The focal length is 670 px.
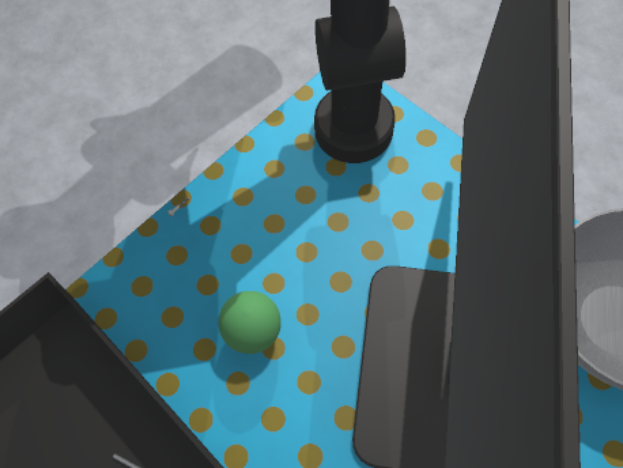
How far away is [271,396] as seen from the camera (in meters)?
0.707

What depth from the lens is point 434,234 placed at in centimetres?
78.6

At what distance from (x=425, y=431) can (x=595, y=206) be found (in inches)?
46.84

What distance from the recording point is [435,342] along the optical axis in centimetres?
72.0

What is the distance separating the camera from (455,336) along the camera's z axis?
621 mm

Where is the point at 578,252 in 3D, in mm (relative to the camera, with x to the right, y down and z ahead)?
(289, 20, 738)

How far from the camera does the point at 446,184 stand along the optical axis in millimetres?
815

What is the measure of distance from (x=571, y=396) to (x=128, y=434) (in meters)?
0.514

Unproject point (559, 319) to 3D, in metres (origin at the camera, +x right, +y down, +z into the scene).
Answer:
(0.115, 0.040, 0.315)

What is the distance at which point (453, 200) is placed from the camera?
0.805 meters

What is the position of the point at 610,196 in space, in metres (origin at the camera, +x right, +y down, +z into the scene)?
(0.738, -0.092, 1.692)

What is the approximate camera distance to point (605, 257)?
74.9 centimetres

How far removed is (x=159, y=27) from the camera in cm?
196.5

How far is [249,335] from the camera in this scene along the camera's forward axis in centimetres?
67.6
